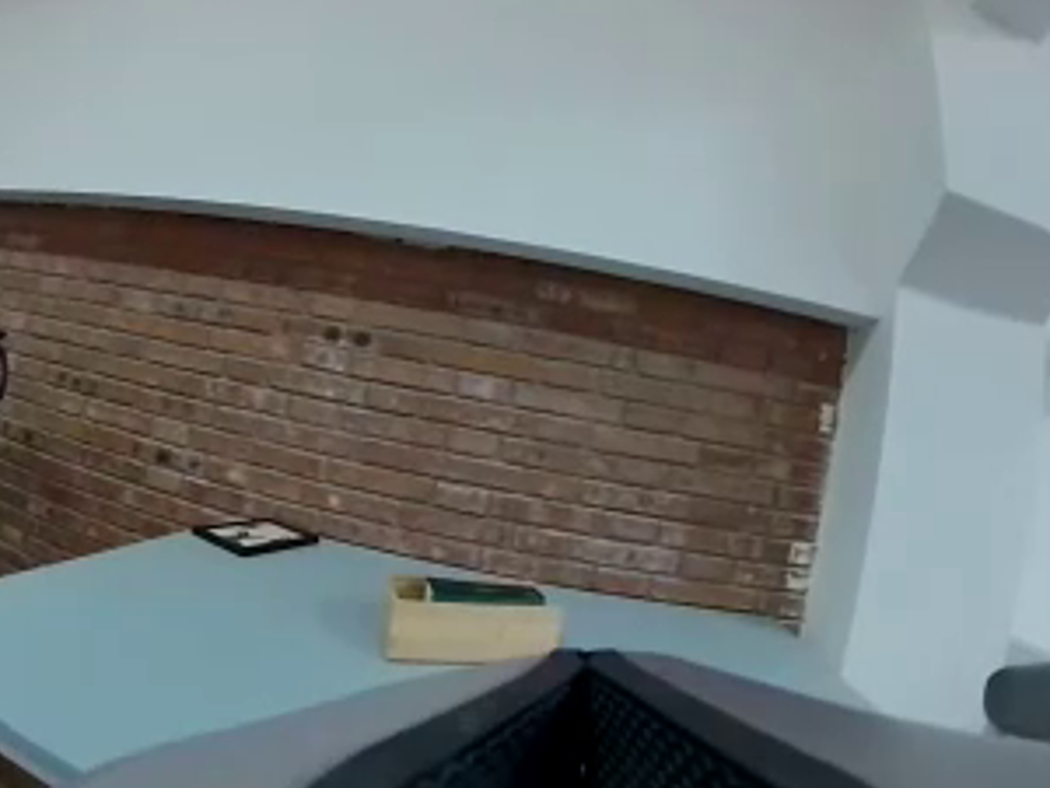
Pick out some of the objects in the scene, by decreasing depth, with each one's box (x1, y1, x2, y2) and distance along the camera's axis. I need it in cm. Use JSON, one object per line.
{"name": "black framed marker card", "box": [192, 518, 318, 557], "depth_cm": 88.5}
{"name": "wooden box", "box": [385, 574, 564, 662], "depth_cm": 61.7}

